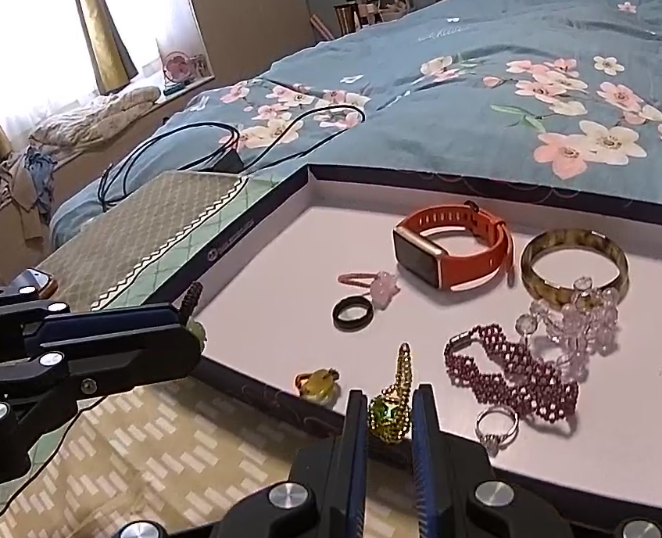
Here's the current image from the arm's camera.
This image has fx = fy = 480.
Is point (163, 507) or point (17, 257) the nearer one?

point (163, 507)

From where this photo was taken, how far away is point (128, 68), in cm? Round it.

approximately 227 centimetres

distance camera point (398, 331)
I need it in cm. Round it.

approximately 25 centimetres

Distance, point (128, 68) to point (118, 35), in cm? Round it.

approximately 20 centimetres

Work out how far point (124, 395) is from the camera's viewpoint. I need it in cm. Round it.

approximately 26 centimetres

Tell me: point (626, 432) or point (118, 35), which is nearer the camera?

point (626, 432)

